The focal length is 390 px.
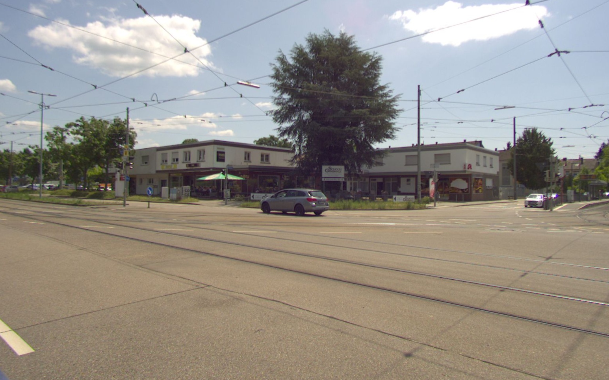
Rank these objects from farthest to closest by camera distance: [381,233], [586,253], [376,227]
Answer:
[376,227], [381,233], [586,253]

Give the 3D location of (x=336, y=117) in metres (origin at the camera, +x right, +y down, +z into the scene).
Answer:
(3.23, -7.17, 39.90)

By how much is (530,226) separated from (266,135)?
196ft

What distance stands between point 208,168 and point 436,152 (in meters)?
29.7

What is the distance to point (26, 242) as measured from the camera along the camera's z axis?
350 inches

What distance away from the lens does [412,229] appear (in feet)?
43.2

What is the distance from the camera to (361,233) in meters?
11.8

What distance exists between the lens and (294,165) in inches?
1956

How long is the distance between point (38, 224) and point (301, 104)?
33.4 m

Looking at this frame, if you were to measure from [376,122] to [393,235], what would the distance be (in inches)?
1316

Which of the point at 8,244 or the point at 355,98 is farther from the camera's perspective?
the point at 355,98

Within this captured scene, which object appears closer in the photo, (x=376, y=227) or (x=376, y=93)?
(x=376, y=227)

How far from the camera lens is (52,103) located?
2000 centimetres

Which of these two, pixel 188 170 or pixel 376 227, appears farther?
pixel 188 170

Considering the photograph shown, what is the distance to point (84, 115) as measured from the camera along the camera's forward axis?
57177 millimetres

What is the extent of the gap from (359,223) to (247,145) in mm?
37201

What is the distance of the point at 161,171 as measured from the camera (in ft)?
192

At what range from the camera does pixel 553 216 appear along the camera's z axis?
68.4 ft

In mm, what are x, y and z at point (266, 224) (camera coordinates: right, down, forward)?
(-1394, 1207, 14484)

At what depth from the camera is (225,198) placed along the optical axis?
130 feet

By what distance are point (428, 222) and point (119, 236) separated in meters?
11.5

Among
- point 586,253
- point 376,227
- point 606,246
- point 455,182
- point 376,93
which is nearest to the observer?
point 586,253

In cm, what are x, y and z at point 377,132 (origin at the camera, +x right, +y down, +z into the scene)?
(753, -571, 4016)
